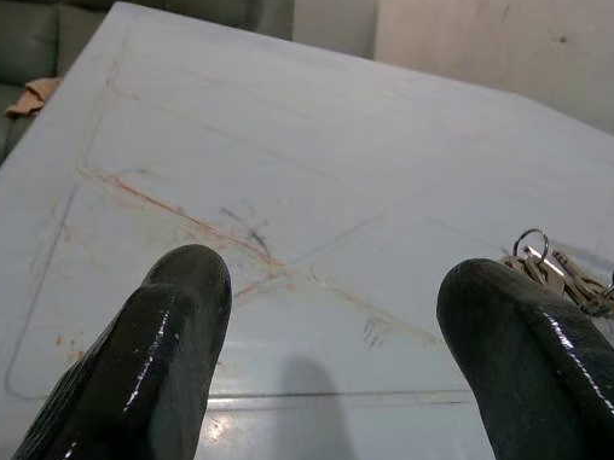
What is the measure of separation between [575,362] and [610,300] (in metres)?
0.226

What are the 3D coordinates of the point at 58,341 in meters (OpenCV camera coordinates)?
(-0.077, 0.034, 0.151)

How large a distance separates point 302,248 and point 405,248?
5.9cm

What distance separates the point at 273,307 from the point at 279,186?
0.381 ft

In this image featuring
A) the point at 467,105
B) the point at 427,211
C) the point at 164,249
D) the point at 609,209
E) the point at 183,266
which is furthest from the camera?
the point at 467,105

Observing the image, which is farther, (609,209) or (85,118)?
(609,209)

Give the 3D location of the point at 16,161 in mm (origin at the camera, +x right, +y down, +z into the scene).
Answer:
(-147, -35, 248)

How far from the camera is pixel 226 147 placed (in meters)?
0.332

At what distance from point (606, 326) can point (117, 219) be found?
0.767ft

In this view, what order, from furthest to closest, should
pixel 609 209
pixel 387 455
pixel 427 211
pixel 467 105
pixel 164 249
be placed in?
pixel 467 105 → pixel 609 209 → pixel 427 211 → pixel 164 249 → pixel 387 455

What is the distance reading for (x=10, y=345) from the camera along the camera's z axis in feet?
0.476

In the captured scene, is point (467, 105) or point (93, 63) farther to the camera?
point (467, 105)

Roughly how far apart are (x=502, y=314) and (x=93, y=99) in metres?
0.351

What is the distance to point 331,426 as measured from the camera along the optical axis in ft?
0.483

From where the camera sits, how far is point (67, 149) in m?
0.273

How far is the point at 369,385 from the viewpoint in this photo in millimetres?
167

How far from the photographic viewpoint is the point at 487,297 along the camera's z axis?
88 mm

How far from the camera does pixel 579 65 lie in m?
0.997

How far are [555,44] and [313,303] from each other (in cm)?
108.5

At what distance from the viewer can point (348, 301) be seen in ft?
0.682

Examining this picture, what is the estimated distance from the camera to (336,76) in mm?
666

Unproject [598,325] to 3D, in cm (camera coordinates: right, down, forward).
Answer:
(13.9, 4.5, 23.5)
